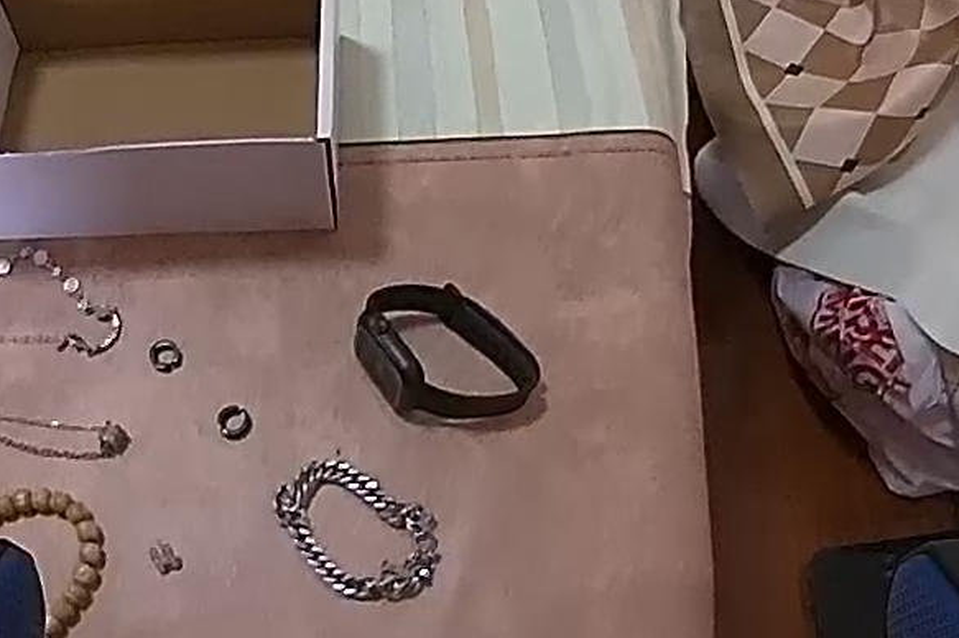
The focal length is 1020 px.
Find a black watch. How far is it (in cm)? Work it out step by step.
Pixel: (385, 354)
Opposite edges: (356, 353), (532, 353)
Span in pixels = 532 - 356 = 176 px
Physical span: about 7.2 cm
Distance from the camera = focal length * physical span / span in pixels = 1020 * 7.2 / 176 = 41.7 cm
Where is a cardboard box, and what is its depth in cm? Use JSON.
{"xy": [147, 86], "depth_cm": 48.9}
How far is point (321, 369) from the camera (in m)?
0.424
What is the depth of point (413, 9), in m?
0.525
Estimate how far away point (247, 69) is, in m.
0.497
